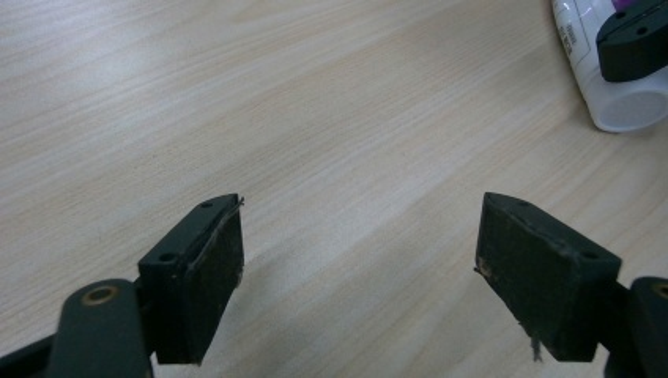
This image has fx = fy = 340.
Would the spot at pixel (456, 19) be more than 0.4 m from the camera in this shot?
Nope.

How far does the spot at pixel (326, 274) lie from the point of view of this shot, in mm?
About 119 mm.

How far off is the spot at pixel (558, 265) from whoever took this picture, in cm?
About 6.7 cm.

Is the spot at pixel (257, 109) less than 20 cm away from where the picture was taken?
Yep.

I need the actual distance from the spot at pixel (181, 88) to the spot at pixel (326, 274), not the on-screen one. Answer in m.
About 0.106 m.

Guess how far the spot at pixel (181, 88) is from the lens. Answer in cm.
About 15.4 cm.

